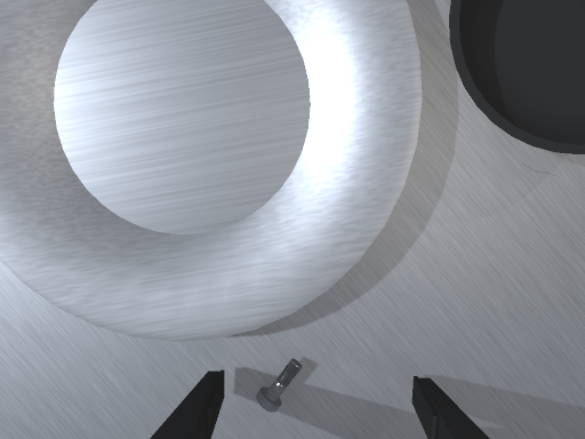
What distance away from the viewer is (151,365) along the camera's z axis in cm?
17.5

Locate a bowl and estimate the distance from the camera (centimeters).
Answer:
(525, 66), 15.2 centimeters

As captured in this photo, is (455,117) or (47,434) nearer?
(455,117)

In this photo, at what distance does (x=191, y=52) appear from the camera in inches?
6.25

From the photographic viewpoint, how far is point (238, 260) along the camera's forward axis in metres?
0.159

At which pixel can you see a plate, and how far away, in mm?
(200, 153), 162 mm

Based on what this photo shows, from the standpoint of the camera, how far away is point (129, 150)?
16.3 cm

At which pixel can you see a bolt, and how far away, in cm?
[278,388], 16.6 cm

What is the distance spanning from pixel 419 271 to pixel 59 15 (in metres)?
0.155

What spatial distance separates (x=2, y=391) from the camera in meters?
0.179

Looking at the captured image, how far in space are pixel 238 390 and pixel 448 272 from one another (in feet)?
0.296

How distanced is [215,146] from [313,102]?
38 mm

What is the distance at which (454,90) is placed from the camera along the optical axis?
0.522 feet

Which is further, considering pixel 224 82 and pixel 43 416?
pixel 43 416

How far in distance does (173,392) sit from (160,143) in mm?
95

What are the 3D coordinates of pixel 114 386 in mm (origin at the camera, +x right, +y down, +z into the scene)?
(-69, 65, 177)

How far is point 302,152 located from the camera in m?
0.160

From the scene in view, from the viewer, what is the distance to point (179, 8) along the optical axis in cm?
15.8

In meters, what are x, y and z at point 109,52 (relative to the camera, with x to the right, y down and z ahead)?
(-0.064, -0.059, 0.160)
